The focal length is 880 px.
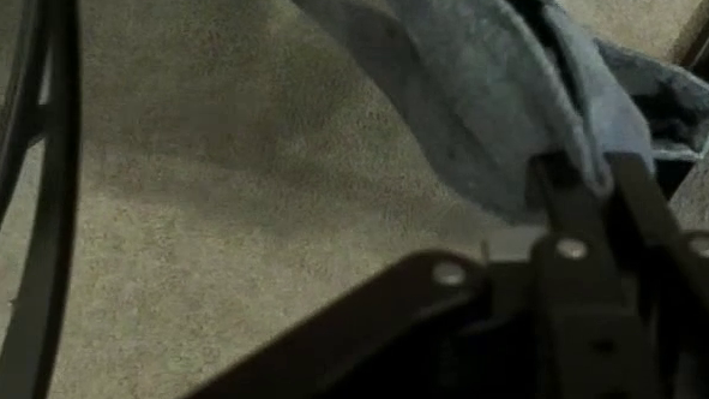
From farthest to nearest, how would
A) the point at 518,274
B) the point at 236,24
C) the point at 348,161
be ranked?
the point at 348,161 > the point at 236,24 > the point at 518,274

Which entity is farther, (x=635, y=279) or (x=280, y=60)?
(x=280, y=60)

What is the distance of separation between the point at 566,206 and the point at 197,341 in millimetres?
1035

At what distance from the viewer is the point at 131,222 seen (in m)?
1.073

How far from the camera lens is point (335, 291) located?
3.723 ft

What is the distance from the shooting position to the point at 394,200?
3.605 ft

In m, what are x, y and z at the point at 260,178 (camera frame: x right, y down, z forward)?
(-0.110, -0.026, 1.070)

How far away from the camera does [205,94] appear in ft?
3.371

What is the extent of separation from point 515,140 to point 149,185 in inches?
36.84

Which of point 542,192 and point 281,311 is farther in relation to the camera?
point 281,311

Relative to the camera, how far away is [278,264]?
1114mm

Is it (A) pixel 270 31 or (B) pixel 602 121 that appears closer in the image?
(B) pixel 602 121

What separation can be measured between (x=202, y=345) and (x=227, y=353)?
0.034 metres

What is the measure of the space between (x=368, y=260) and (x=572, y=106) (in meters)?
0.972

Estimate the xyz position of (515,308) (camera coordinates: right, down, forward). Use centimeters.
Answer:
(2.3, 1.5, 12.3)

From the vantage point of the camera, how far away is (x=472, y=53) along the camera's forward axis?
16.6cm

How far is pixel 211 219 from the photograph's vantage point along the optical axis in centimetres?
108.2

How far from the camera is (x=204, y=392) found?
0.331 feet

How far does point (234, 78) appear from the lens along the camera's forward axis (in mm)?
1024

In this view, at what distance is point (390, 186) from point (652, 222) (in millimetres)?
955

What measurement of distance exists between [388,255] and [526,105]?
0.968 metres

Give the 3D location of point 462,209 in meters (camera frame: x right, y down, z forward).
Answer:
(0.138, 0.013, 1.113)

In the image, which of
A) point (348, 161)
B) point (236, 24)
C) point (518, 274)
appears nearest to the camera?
point (518, 274)
